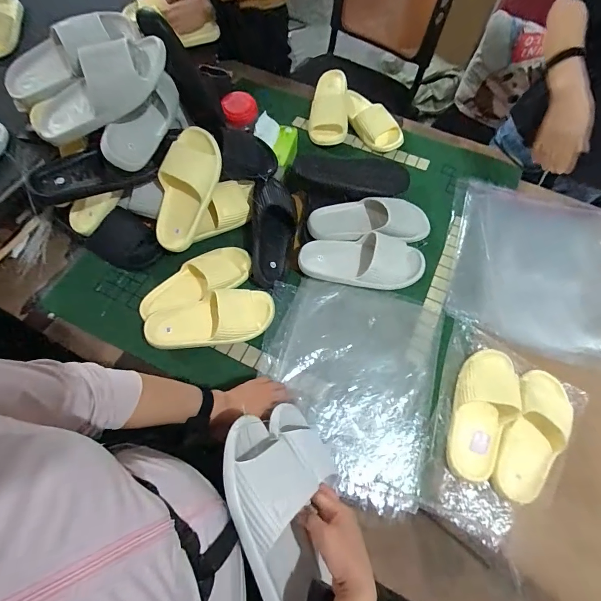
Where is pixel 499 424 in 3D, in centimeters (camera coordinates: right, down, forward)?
(35.6, 22.1, 62.9)

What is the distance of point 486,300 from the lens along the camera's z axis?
75.6 cm

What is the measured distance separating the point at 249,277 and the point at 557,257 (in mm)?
693

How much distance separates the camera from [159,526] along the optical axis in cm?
25.1

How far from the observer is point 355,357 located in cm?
70.1

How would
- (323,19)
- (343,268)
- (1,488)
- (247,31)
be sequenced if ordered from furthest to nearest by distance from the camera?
(323,19) → (247,31) → (343,268) → (1,488)

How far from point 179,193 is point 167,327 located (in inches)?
10.82

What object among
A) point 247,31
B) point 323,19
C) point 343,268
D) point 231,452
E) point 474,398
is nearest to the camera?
point 231,452

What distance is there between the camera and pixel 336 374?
68.8 centimetres

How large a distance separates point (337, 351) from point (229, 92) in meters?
0.617

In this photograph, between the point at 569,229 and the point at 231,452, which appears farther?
the point at 569,229

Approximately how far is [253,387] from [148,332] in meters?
0.240

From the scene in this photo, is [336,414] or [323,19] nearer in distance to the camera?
[336,414]

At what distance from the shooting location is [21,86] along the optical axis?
2.128 feet

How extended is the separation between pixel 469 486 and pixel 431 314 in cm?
32.0

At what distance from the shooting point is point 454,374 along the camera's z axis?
2.209 feet

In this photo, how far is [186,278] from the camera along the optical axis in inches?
28.77

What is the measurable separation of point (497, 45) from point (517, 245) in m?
0.794

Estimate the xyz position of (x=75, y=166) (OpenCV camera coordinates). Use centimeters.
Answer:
(-42.2, -25.1, 65.9)

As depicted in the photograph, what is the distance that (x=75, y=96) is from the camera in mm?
614

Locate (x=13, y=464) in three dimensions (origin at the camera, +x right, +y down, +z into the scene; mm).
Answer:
(-174, 100, 214)

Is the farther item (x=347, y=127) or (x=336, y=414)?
(x=347, y=127)

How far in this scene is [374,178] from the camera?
0.810m
